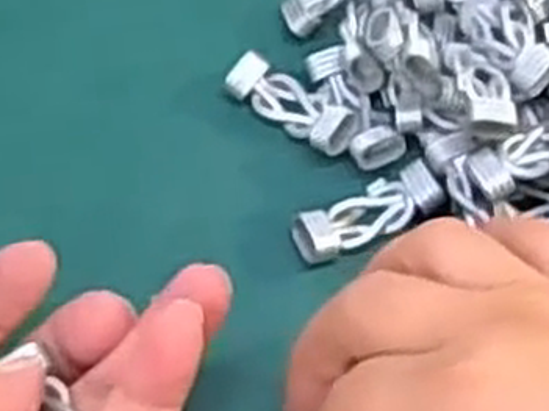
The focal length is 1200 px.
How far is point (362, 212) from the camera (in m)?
0.339
